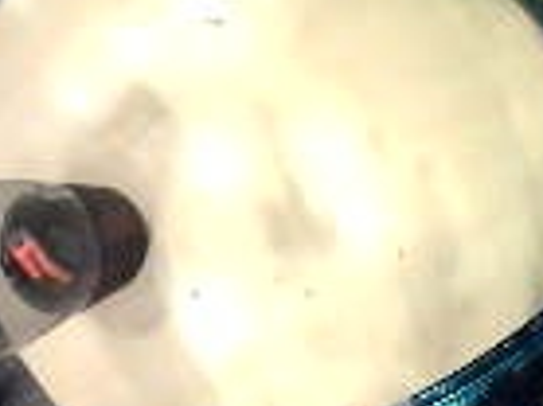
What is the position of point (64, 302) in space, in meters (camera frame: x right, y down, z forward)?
(-0.133, 0.057, 0.150)

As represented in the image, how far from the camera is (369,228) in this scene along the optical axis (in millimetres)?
293

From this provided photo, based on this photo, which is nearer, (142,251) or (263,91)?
(142,251)

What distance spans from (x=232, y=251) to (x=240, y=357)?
0.389 feet

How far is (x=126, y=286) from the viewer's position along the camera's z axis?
281 millimetres

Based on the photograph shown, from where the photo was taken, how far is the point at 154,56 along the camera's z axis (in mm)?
288

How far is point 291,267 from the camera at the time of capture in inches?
11.39

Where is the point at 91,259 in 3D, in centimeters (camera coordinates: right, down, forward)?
(-12.7, 3.4, 18.1)

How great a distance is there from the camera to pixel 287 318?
28.8 cm

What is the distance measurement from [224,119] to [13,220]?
21.2 centimetres

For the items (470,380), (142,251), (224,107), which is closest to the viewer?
(142,251)

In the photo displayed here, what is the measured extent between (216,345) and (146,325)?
84mm

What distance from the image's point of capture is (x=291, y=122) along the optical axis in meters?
0.29

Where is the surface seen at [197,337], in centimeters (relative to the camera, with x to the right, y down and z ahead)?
(-7.9, 14.3, 28.4)

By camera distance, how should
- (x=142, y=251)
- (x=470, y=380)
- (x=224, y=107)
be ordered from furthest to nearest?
(x=470, y=380)
(x=224, y=107)
(x=142, y=251)

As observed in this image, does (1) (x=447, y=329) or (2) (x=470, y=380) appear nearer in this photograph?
(1) (x=447, y=329)

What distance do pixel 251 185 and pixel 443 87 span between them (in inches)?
9.18

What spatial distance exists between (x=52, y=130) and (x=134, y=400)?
1.132 feet

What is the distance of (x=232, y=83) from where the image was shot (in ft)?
0.95

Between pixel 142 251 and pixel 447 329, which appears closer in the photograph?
pixel 142 251

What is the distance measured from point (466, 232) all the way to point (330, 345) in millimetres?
196

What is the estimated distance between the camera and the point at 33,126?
281 millimetres

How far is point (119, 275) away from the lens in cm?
23.3
